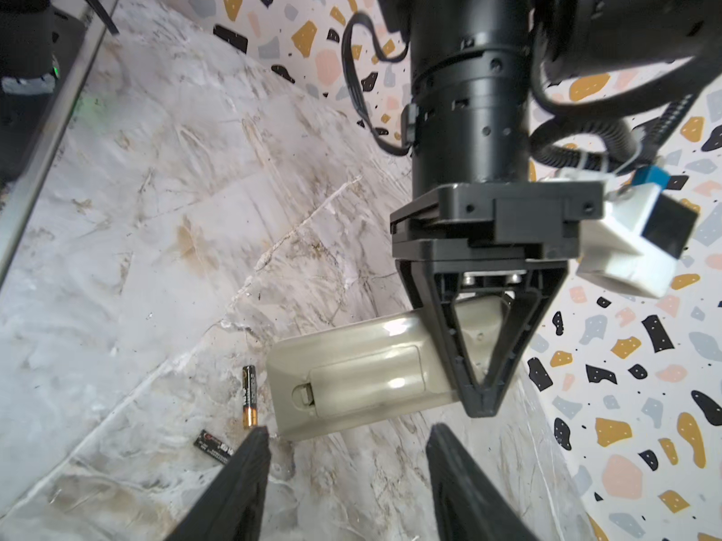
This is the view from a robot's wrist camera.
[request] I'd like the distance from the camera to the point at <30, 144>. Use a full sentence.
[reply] The z-distance from the camera to the point at <30, 144> is 21.9 centimeters.
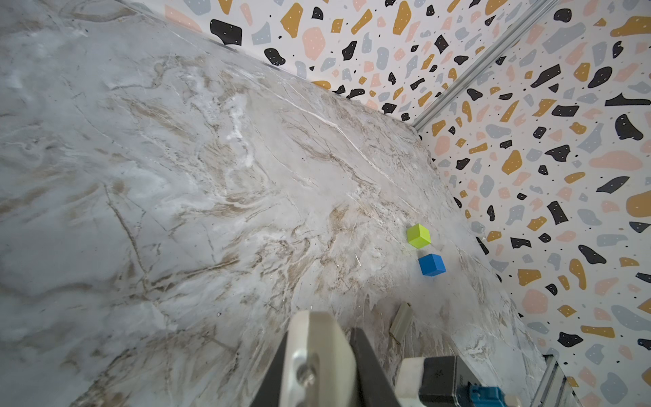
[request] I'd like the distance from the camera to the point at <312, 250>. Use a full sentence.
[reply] The z-distance from the camera to the point at <312, 250> is 31.2 centimeters.
